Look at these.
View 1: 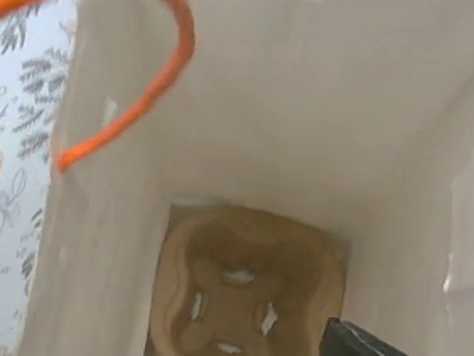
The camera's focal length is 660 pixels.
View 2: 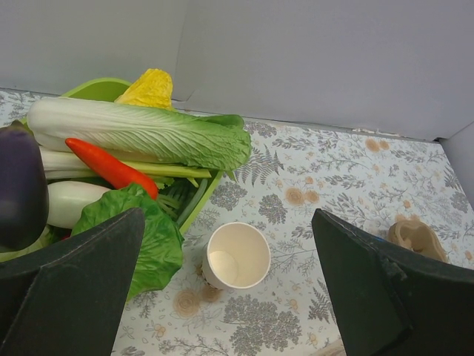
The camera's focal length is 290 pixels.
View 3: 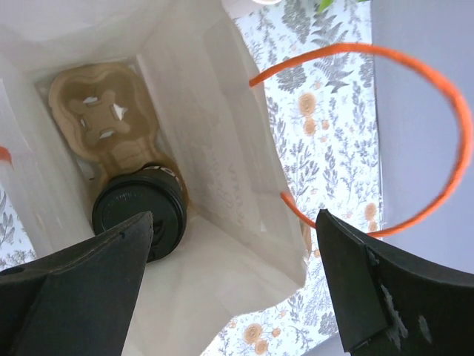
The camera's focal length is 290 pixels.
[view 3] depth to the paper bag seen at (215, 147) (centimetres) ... 26.5
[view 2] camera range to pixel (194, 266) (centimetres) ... 46.6
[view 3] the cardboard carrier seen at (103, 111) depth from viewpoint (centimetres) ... 34.0
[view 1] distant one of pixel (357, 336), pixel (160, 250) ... pixel (160, 250)
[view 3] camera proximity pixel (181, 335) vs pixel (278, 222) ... pixel (181, 335)
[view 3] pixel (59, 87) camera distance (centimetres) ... 30.5
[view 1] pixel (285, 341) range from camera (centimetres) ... 39.0
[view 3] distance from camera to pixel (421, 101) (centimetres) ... 54.6
